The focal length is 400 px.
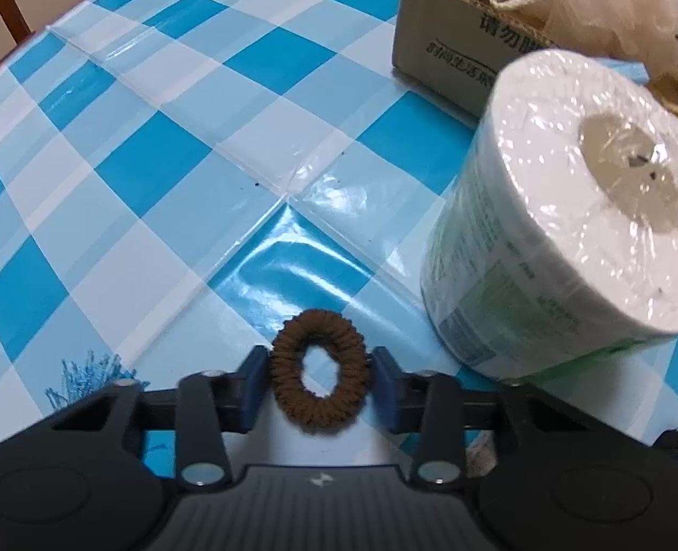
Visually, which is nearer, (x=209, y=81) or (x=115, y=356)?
(x=115, y=356)

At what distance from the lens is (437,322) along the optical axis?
0.554ft

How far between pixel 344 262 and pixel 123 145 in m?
0.154

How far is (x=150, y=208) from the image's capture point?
0.196 metres

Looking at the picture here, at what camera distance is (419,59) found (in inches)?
8.21

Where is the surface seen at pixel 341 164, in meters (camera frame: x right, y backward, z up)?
(0.002, -0.207, 0.058)

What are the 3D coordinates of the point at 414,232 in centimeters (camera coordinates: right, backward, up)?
(3.7, -19.4, 2.1)

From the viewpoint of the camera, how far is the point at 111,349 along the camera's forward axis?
0.169 meters

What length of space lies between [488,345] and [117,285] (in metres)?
0.172

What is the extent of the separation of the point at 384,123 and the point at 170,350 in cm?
16.6

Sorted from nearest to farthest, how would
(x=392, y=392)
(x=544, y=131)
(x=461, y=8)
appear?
(x=544, y=131) → (x=392, y=392) → (x=461, y=8)

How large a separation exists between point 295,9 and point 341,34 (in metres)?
0.052

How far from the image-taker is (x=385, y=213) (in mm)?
197

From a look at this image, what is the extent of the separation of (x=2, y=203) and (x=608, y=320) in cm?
31.8

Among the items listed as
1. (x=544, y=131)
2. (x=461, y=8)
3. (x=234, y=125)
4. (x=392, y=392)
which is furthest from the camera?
(x=234, y=125)

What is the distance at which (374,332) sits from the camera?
0.176 meters

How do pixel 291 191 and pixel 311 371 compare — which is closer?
pixel 311 371

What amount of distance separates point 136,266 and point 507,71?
0.183 meters

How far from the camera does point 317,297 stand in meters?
0.181

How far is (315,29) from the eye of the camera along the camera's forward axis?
0.251 m

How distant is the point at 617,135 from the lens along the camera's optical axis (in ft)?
0.314

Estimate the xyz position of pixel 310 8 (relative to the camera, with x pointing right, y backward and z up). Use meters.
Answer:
(-0.020, -0.262, 0.206)

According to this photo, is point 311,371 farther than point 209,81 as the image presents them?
No
